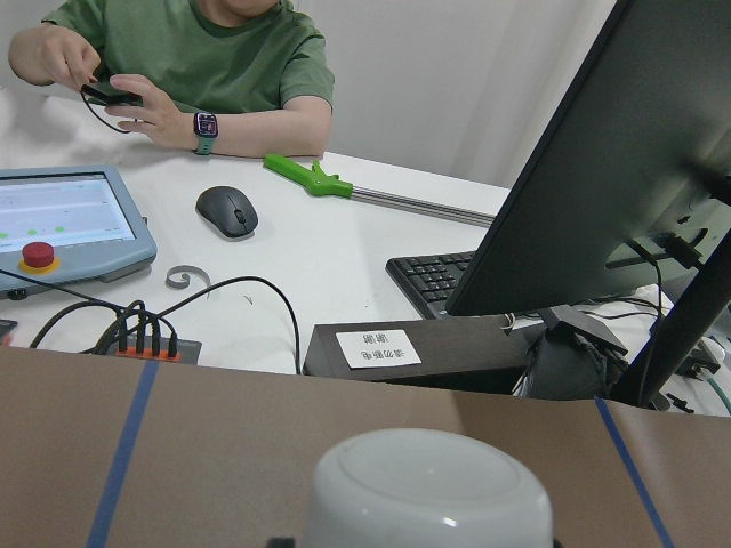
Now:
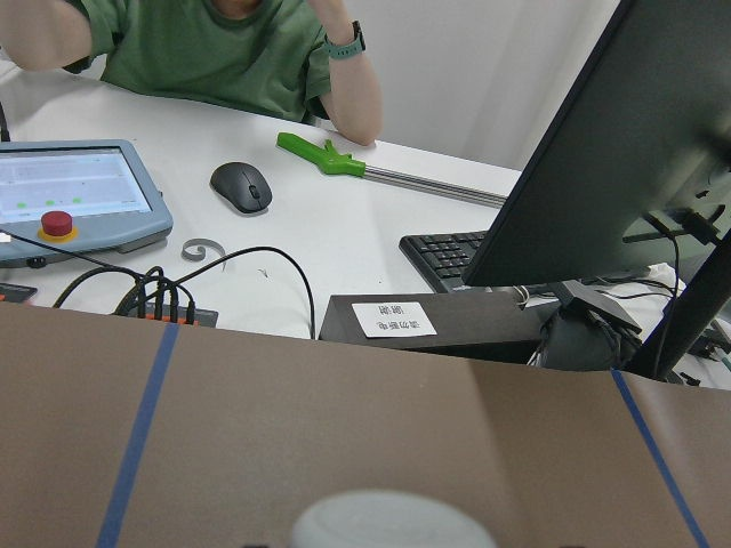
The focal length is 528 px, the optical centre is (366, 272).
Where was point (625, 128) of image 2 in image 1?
[603, 161]
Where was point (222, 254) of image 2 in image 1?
[206, 282]
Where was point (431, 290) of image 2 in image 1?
[417, 314]
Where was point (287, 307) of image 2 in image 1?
[271, 335]
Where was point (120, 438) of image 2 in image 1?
[96, 486]
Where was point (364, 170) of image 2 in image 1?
[352, 191]
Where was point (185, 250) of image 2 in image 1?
[169, 278]
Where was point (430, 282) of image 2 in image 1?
[416, 306]
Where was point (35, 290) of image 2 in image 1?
[16, 324]
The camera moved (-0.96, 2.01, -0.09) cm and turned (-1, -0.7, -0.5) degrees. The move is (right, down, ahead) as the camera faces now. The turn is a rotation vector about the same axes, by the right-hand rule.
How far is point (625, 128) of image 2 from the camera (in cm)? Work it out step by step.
Match in image 1: (603, 161)
Lens distortion: small
With the camera's turn undone = (603, 161) rotated by (1, 0.7, 0.5) degrees = (613, 153)
Parallax in y = 153 − 128 = 25 px
Pixels from centre = 153 − 272 = -119 px
Depth = (focal length × move down − pixels from centre × move ahead) / parallax = (528 × 2.01 − (-119) × (-0.09)) / 25 = (1061.28 − 10.71) / 25 = 1050.57 / 25 = 42.0 cm
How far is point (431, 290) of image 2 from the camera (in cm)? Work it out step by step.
Match in image 1: (417, 314)
Lens distortion: small
With the camera's turn undone = (417, 314) rotated by (1, 0.7, 0.5) degrees = (423, 305)
Parallax in y = 305 − 290 = 15 px
Pixels from centre = 305 − 272 = 33 px
Depth = (focal length × move down − pixels from centre × move ahead) / parallax = (528 × 2.01 − 33 × (-0.09)) / 15 = (1061.28 − (-2.97)) / 15 = 1064.25 / 15 = 71.0 cm
